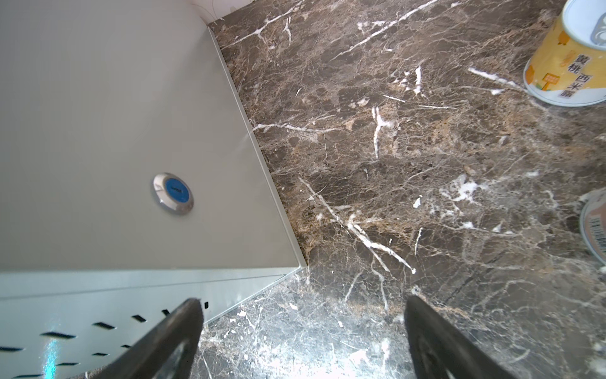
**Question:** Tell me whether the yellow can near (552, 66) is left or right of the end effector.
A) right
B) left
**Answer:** A) right

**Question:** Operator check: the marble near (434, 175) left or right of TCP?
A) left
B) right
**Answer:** B) right

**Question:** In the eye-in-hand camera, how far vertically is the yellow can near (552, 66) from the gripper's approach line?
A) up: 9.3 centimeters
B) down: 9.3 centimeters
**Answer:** A) up: 9.3 centimeters

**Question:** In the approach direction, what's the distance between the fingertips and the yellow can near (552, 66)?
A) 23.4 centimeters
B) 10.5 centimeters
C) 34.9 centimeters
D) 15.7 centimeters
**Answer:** D) 15.7 centimeters

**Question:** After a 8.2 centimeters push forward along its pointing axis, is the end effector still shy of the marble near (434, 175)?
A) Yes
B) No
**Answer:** A) Yes

